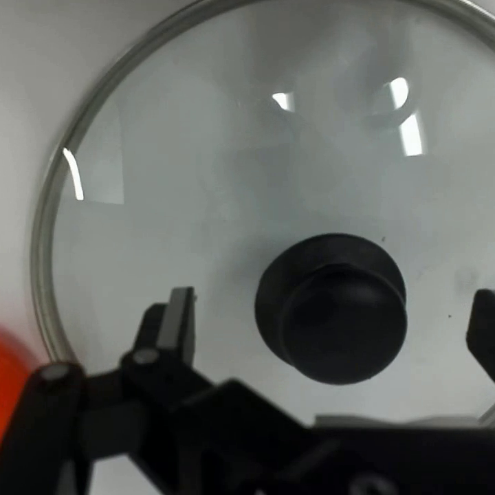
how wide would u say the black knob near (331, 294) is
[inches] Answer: 2.4 inches
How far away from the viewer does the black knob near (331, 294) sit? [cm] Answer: 19.7 centimetres
